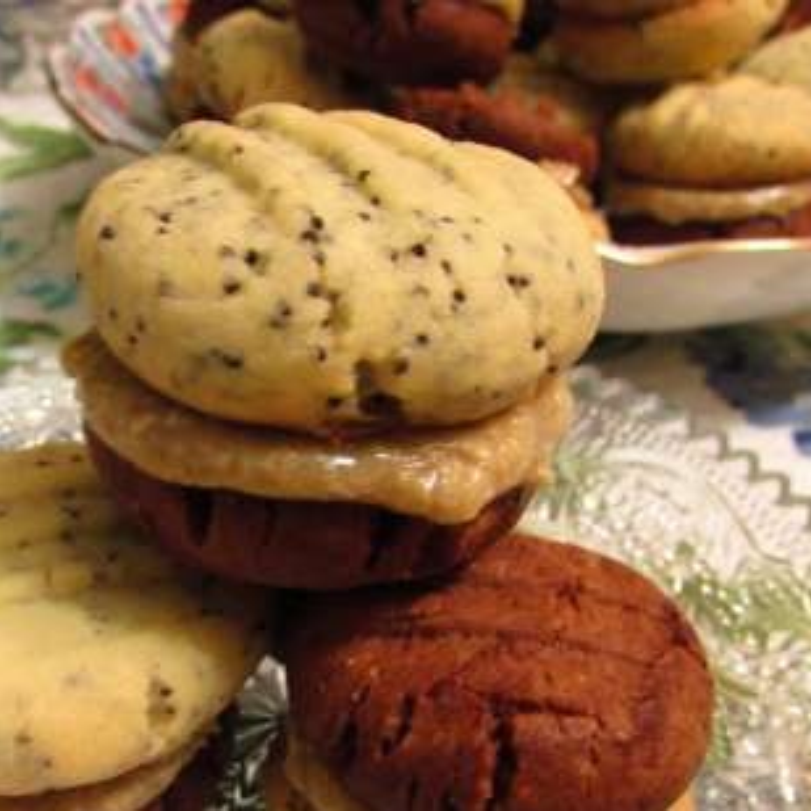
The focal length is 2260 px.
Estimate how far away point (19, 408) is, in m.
0.299
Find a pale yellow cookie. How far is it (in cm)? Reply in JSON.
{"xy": [337, 274], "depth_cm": 20.9}
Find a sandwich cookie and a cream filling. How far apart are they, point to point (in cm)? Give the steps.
Sandwich cookie: at (14, 644), depth ≈ 22.0 cm
Cream filling: at (321, 463), depth ≈ 21.3 cm
Offset in the image plane ≈ 3.5 cm
Depth offset = 22.0 - 21.3 = 0.7 cm
Distance = √(offset in the image plane² + depth offset²) = √(3.5² + 0.7²) = 3.6 cm
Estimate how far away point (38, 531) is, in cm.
23.6
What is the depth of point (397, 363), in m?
0.209
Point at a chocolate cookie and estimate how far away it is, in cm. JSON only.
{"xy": [297, 534], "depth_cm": 21.8}
